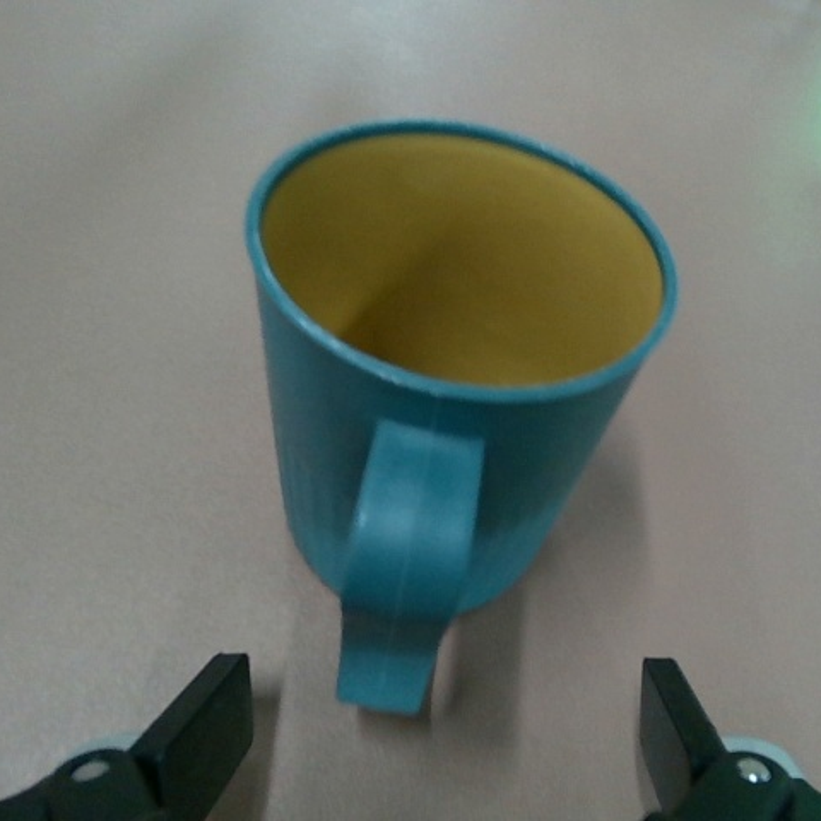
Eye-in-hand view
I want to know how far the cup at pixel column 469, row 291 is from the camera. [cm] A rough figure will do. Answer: Close to 17 centimeters.
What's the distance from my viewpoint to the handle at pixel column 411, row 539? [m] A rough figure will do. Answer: The camera is 0.10 meters from the handle at pixel column 411, row 539.
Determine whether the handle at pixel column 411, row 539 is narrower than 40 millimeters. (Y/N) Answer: Y.
